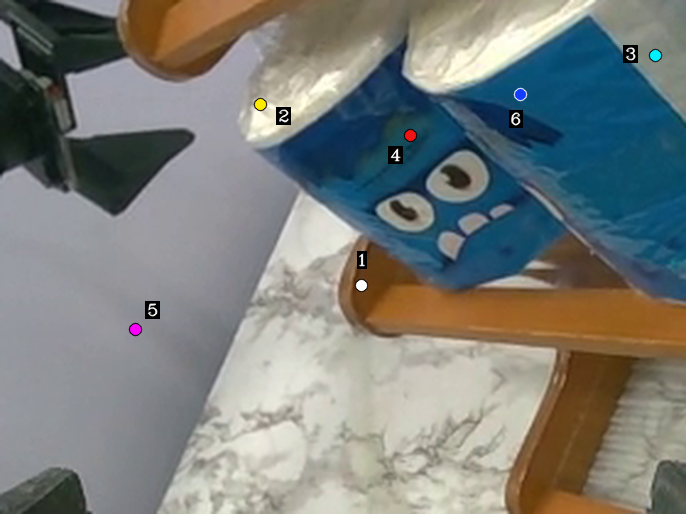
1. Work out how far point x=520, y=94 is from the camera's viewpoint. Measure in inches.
9.0
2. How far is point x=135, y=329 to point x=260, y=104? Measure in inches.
25.5
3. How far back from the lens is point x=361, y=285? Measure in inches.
16.4
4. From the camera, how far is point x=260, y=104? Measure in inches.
13.1
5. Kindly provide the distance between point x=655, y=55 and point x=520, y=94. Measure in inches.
1.2
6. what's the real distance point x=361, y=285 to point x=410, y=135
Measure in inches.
4.5
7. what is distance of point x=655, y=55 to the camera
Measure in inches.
8.5
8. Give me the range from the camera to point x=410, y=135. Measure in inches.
12.5
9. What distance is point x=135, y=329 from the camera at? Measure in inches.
37.2
